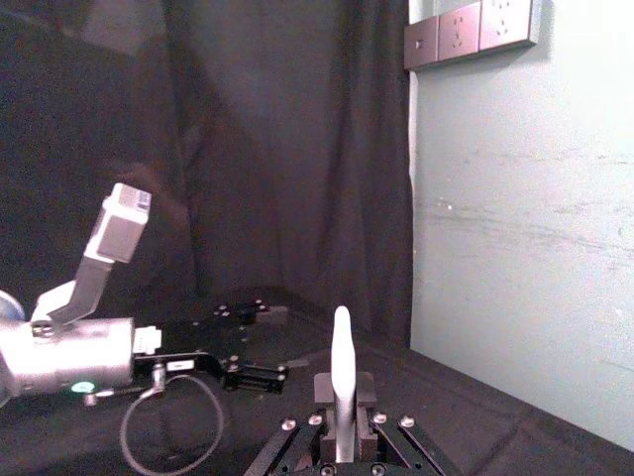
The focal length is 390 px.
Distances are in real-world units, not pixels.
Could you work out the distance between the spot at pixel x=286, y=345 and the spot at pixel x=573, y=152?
0.569 metres
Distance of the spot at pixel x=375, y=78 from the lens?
0.843 metres
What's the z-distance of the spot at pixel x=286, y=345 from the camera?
0.609 metres
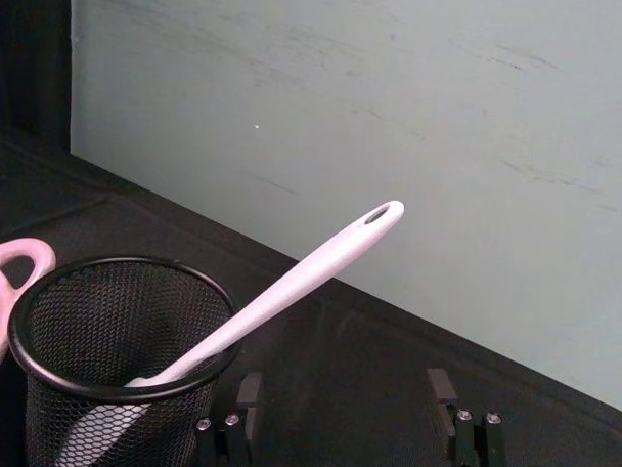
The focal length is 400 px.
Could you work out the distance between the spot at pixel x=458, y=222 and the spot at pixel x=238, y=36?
0.488 metres
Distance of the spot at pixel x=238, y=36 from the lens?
0.684 metres
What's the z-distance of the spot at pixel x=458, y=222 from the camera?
0.675 metres
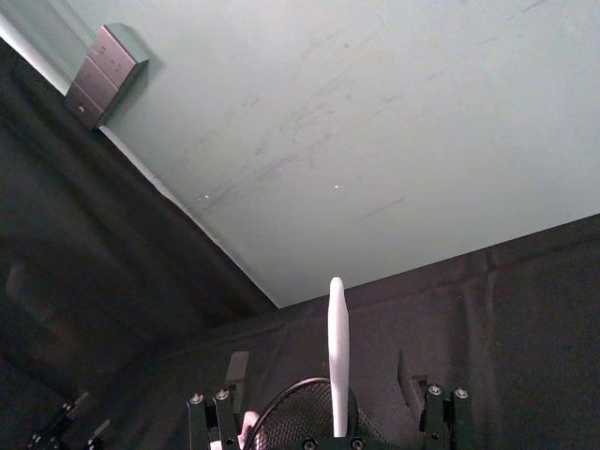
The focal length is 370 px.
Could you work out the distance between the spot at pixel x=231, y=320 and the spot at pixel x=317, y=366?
0.652 metres
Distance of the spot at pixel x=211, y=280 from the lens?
1.008 metres
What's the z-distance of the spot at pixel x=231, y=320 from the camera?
1.041 metres
